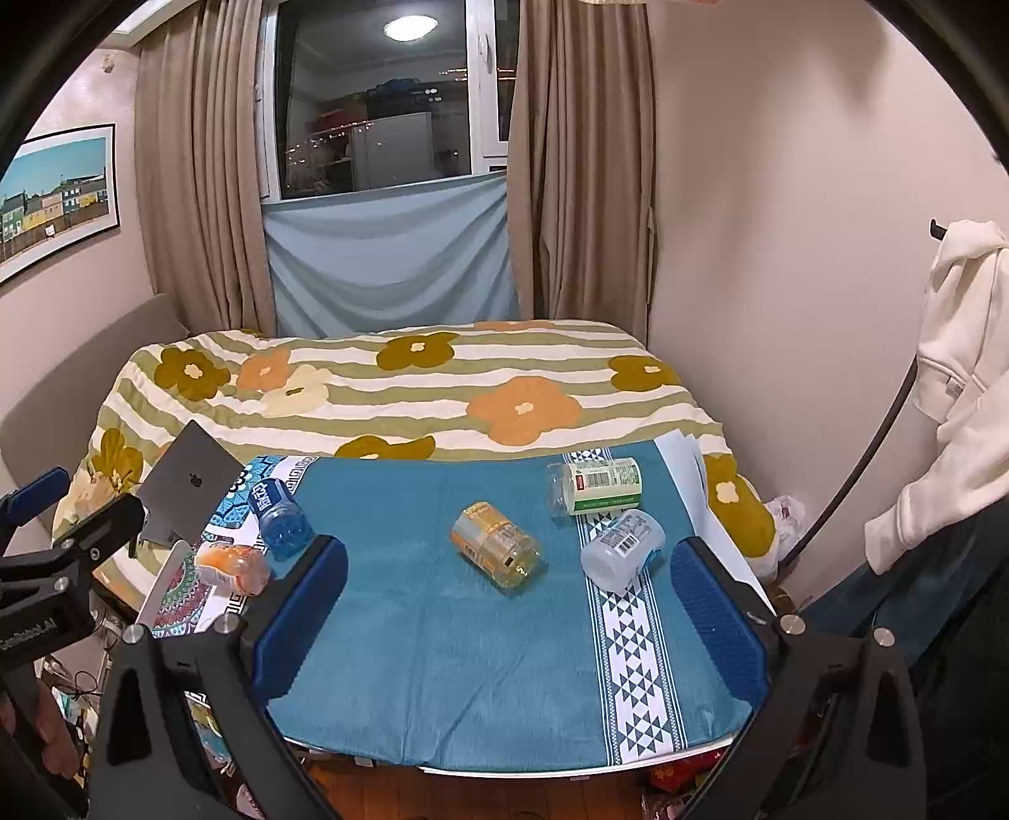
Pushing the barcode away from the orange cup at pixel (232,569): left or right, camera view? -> right
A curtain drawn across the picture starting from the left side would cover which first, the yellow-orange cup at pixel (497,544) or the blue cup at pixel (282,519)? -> the blue cup
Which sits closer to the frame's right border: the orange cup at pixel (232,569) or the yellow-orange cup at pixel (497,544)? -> the yellow-orange cup
